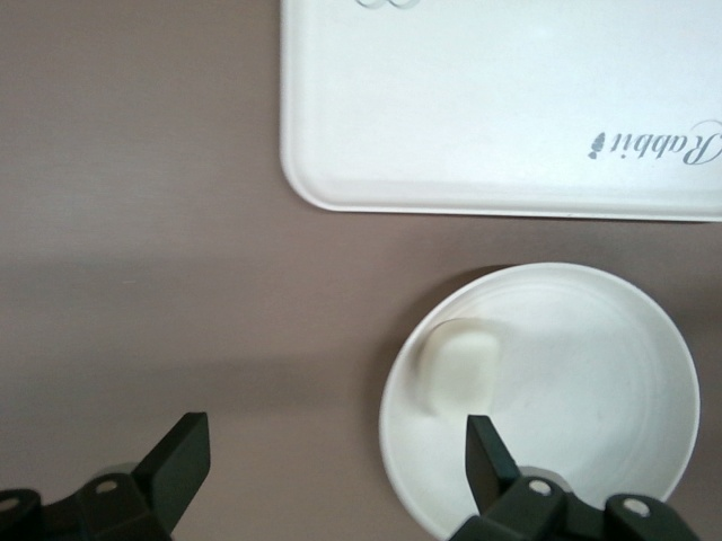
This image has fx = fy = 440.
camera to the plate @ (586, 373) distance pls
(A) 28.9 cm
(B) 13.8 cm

(A)

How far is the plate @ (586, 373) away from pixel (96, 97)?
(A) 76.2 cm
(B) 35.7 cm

(B)

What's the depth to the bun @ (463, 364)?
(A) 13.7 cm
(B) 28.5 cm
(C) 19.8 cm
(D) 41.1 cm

(B)

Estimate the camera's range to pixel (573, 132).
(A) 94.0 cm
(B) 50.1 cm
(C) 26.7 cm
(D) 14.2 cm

(C)

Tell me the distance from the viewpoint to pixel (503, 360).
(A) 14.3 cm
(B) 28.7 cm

(B)

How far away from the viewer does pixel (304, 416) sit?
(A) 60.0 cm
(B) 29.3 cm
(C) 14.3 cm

(B)

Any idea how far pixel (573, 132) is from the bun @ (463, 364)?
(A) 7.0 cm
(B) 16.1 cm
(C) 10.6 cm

(B)

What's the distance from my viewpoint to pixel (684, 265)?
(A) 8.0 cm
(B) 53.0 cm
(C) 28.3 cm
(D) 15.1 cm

(C)

